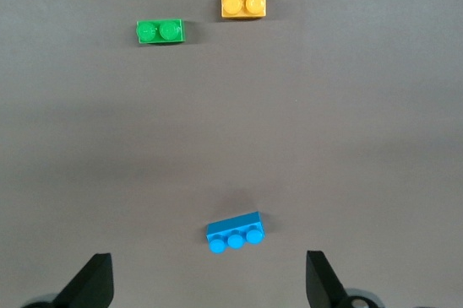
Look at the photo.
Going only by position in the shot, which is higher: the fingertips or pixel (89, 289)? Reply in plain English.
In the shot, the fingertips appear higher than pixel (89, 289).
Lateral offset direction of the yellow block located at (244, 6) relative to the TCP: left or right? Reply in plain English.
The lateral correction needed for the yellow block located at (244, 6) is to the right.
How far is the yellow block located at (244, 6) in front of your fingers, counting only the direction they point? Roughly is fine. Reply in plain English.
The yellow block located at (244, 6) lies ahead of the gripper tips, along the gripper axis, by 317 millimeters.
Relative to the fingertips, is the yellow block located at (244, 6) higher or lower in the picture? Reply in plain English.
In the picture, the yellow block located at (244, 6) appears higher than the fingertips.
